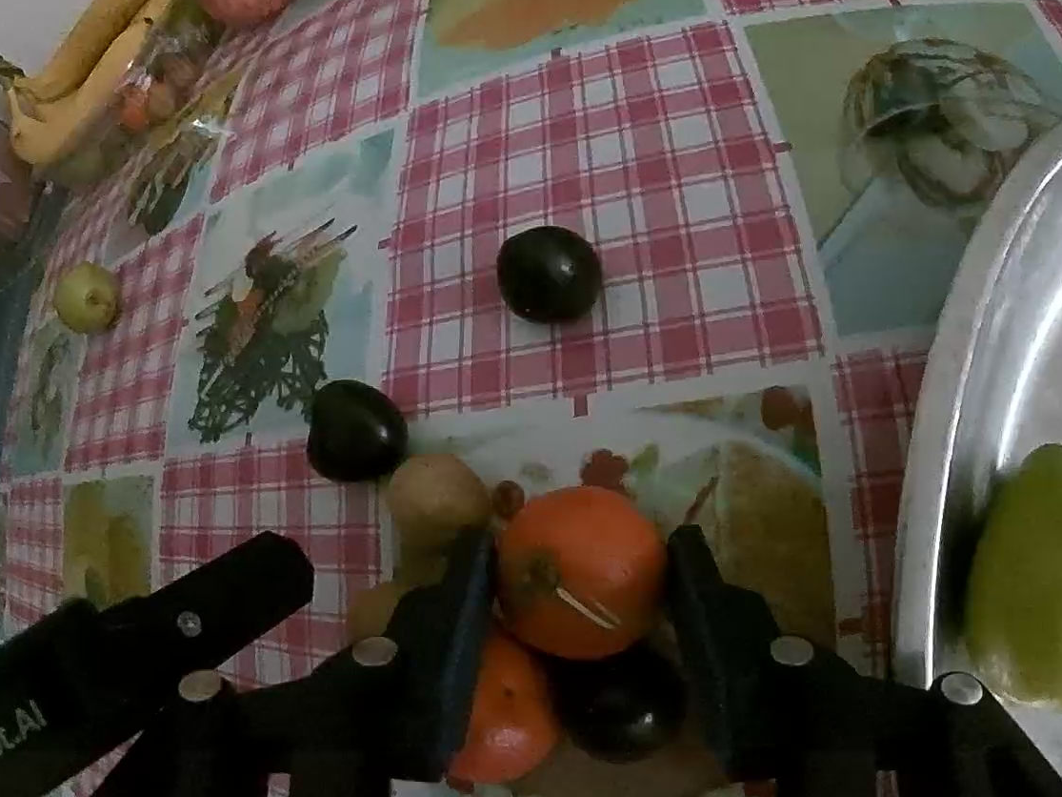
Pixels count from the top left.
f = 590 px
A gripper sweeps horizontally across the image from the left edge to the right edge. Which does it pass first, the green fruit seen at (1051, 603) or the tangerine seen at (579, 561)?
the tangerine

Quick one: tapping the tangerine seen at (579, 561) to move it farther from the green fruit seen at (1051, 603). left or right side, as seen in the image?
right

